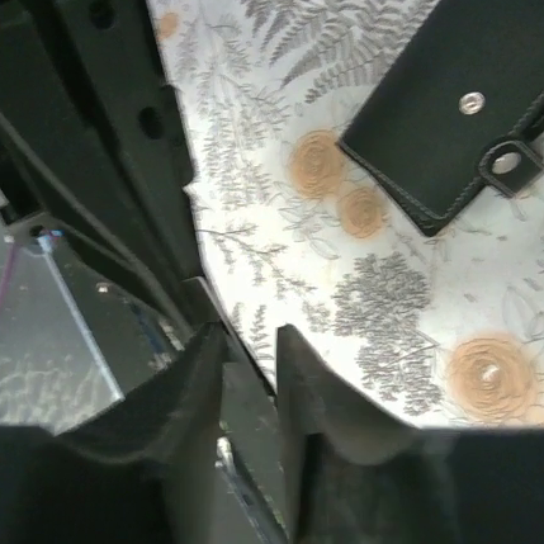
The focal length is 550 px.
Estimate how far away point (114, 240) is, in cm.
16.9
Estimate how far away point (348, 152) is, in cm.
27.6
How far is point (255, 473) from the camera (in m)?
0.343
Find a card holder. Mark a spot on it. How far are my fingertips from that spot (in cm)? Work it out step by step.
Where the fingertips would meet: at (249, 333), depth ≈ 14.9 cm
Card holder: at (446, 126), depth ≈ 24.9 cm
Forward = object depth - fingertip depth = 24.9 - 14.9 = 10.0 cm
Right of the fingertips ≈ 8.9 cm
Down from the fingertips ≈ -8.2 cm
Distance = √(forward² + right² + down²) = √(10.0² + 8.9² + (-8.2)²) = 15.7 cm
